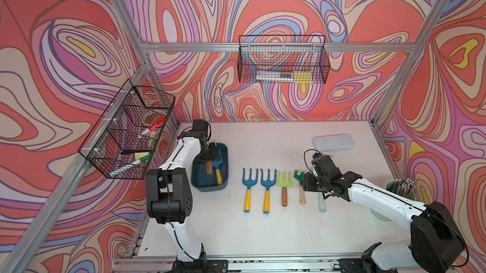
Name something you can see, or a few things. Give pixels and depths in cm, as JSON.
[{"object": "blue fork yellow handle", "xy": [267, 183], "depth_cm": 98.2}, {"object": "translucent plastic lidded box", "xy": [331, 142], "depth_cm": 110.6}]
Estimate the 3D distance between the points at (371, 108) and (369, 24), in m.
0.49
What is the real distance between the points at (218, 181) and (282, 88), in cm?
57.5
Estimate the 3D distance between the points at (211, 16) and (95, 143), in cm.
62.6
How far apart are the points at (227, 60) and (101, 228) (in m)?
0.82
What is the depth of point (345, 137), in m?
1.13
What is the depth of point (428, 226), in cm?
42.8
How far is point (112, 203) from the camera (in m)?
0.77
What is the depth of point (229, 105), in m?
1.19
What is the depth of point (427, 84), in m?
0.86
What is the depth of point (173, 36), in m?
0.90
